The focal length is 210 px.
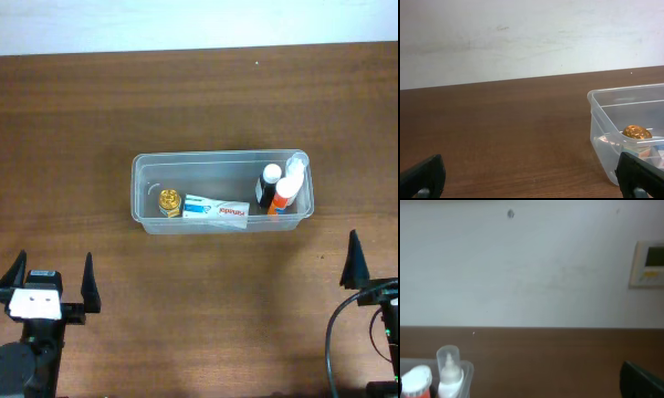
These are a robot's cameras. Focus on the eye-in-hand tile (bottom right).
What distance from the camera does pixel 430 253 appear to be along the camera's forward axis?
1.899 feet

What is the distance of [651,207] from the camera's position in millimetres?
585

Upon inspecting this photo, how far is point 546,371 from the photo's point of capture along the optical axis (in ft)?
1.559

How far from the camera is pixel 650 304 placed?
0.673 meters

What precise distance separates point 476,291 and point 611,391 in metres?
0.428

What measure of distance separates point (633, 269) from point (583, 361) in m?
0.298

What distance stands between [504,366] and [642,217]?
1.705 feet

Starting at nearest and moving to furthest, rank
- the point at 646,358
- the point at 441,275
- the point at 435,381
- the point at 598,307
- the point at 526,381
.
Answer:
the point at 435,381, the point at 526,381, the point at 646,358, the point at 441,275, the point at 598,307

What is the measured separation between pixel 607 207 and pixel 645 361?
39.4cm

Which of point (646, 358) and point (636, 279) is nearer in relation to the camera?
point (646, 358)

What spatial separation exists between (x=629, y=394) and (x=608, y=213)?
583mm

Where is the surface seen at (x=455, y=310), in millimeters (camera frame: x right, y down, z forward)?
(-243, 35, 642)

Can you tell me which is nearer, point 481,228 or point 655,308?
point 481,228

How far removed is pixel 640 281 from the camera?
0.638 m

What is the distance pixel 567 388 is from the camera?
1.405 feet

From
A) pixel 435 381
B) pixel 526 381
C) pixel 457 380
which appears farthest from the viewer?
pixel 526 381

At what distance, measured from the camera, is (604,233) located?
0.599 m

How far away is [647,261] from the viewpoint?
618 mm

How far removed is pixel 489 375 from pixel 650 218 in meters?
0.567

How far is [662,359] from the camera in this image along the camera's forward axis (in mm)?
544

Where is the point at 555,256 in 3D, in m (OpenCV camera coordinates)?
(0.065, -0.119, 0.610)

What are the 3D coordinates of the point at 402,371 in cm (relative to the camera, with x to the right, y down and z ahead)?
(-5.4, 3.0, 8.1)

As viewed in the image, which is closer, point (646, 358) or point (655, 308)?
point (646, 358)
